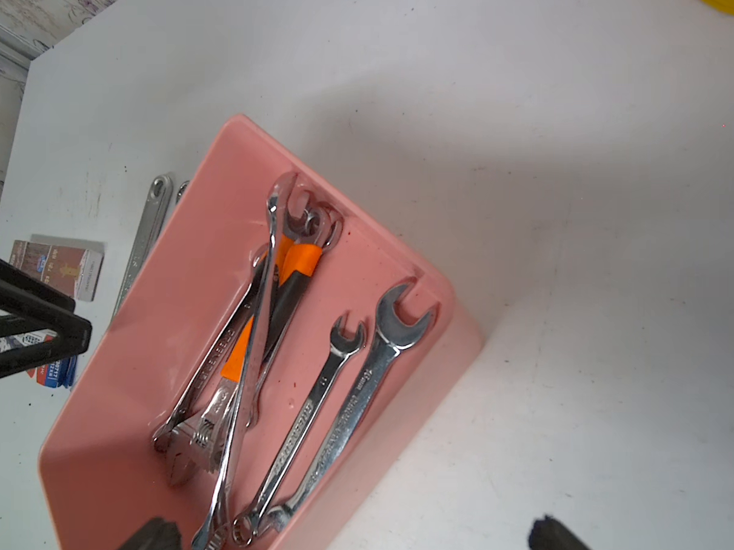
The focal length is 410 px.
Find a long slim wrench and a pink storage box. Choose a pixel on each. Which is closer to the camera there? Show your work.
Long slim wrench: at (342, 347), depth ≈ 24.2 cm
Pink storage box: at (104, 471), depth ≈ 27.4 cm
Depths: 24.2 < 27.4
Answer: long slim wrench
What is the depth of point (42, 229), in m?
0.516
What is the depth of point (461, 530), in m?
0.197
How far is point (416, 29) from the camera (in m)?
0.262
